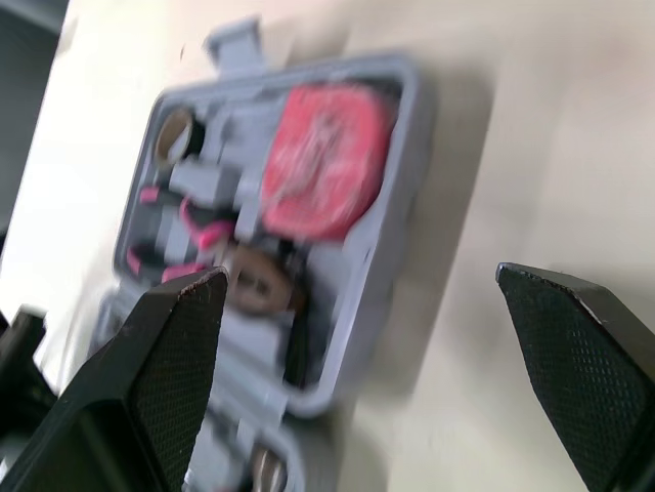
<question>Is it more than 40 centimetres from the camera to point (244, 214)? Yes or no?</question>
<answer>no</answer>
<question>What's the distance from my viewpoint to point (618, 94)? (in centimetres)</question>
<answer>9.6</answer>
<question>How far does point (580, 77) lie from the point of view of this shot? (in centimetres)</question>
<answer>10.2</answer>
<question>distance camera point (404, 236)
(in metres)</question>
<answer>0.126</answer>
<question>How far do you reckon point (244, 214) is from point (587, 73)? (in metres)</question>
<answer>0.130</answer>
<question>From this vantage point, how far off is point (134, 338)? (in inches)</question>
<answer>2.5</answer>
